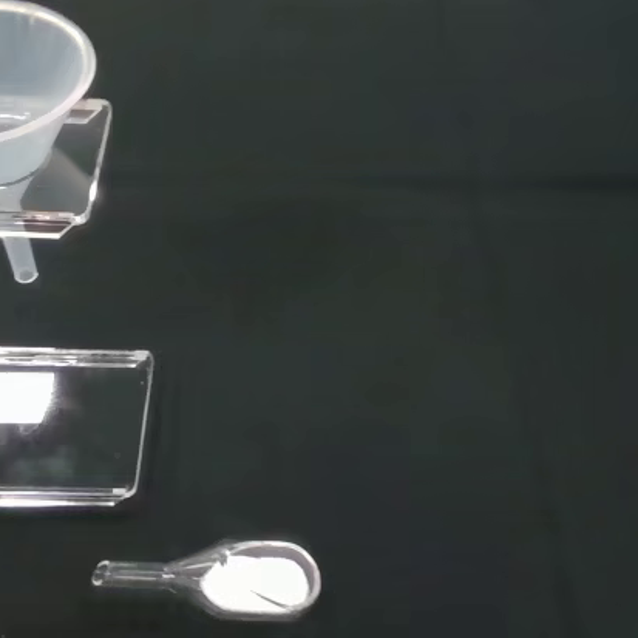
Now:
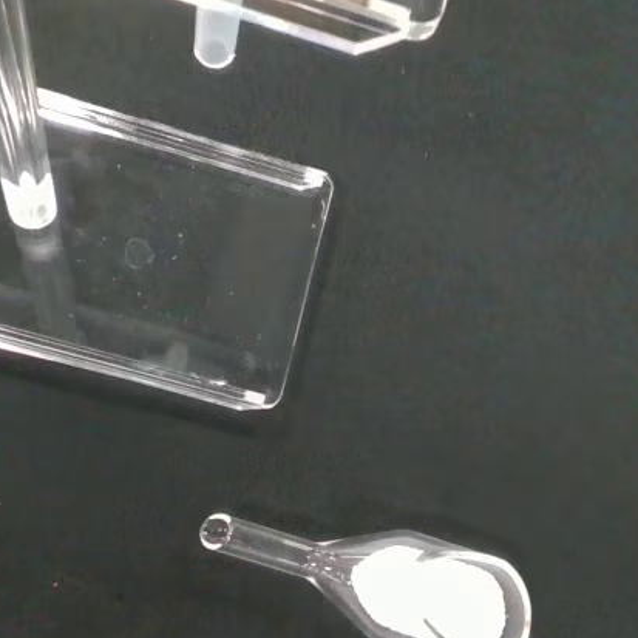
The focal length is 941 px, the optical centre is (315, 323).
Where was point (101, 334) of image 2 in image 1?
[9, 480]
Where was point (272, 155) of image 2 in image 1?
[109, 349]
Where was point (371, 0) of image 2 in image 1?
[59, 213]
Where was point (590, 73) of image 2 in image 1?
[314, 252]
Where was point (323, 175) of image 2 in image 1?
[146, 352]
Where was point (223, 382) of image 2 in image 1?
[96, 488]
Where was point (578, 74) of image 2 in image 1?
[306, 255]
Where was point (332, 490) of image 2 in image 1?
[181, 538]
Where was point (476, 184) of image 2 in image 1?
[249, 334]
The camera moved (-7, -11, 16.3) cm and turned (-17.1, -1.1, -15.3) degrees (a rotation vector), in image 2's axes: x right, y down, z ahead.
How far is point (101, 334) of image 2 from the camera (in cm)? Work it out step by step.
In image 1: (9, 480)
Lens distortion: small
With the camera's turn undone = (9, 480) rotated by (17.1, 1.1, 15.3) degrees = (33, 116)
Shift in y = 116 − 334 = -218 px
Pixels from centre = 116 − 323 = -207 px
Depth = (focal length × move down − pixels from centre × move ahead) / shift = (941 × (-11) − (-207) × 16.3) / (-218) = (-10351 − (-3374.1)) / (-218) = -6976.9 / (-218) = 32.0 cm
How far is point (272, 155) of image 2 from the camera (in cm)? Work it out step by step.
In image 1: (109, 349)
Lens distortion: small
With the camera's turn undone = (109, 349) rotated by (17.1, 1.1, 15.3) degrees = (158, 9)
Shift in y = 9 − 155 = -146 px
Pixels from centre = 9 − 323 = -314 px
Depth = (focal length × move down − pixels from centre × move ahead) / shift = (941 × (-11) − (-314) × 16.3) / (-146) = (-10351 − (-5118.2)) / (-146) = -5232.8 / (-146) = 35.8 cm
